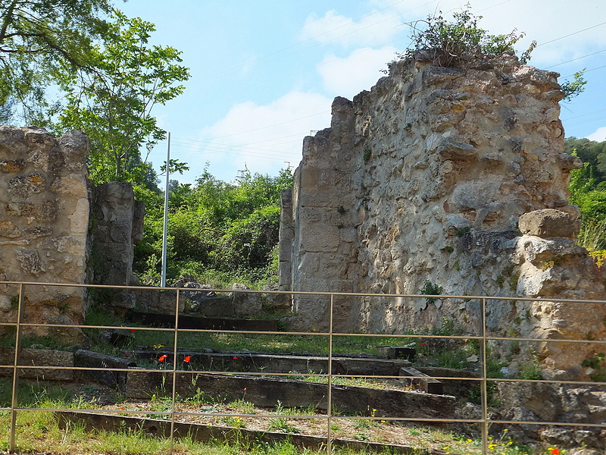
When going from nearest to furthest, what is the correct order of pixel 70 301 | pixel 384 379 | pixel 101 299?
pixel 384 379 < pixel 70 301 < pixel 101 299

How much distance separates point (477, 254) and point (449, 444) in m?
2.53

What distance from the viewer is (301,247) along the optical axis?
10203 millimetres

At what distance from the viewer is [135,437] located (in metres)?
4.01

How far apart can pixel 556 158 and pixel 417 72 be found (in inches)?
83.6

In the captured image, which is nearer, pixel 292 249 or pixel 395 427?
pixel 395 427

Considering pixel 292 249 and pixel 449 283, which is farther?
pixel 292 249

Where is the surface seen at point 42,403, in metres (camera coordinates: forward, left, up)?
(4.61, 1.99, -1.34)

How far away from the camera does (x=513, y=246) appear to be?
18.9ft

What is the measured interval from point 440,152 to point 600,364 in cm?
306

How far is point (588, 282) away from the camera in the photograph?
17.0 feet

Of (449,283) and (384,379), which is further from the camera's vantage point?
(449,283)

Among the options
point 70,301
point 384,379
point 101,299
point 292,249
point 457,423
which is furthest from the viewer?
point 292,249

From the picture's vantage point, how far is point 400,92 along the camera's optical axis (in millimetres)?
8617

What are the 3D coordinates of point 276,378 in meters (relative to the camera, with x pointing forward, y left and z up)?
(5.21, 0.23, -1.30)

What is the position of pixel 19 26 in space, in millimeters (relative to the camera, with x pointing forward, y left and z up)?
(14797, 6945, 4924)

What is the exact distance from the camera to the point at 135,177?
19.6 m

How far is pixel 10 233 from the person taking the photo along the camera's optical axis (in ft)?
21.3

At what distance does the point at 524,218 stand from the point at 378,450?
293 centimetres

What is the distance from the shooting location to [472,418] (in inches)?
183

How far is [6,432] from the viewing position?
4152 millimetres

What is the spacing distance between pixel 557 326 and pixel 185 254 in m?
16.5

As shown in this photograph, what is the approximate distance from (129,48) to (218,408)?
1751 centimetres
